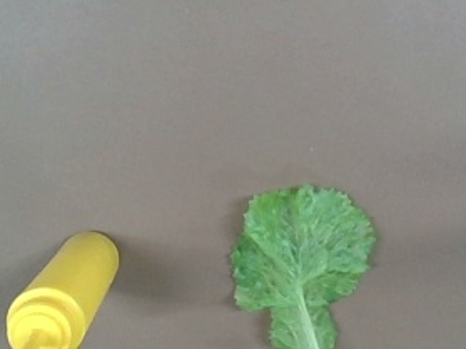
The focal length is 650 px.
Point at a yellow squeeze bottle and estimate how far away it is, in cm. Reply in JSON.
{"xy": [47, 319], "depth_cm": 38.0}
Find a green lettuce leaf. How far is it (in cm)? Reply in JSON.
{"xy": [299, 256], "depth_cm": 52.1}
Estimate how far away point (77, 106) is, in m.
0.502
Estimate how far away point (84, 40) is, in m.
0.492
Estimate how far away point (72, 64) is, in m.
0.495
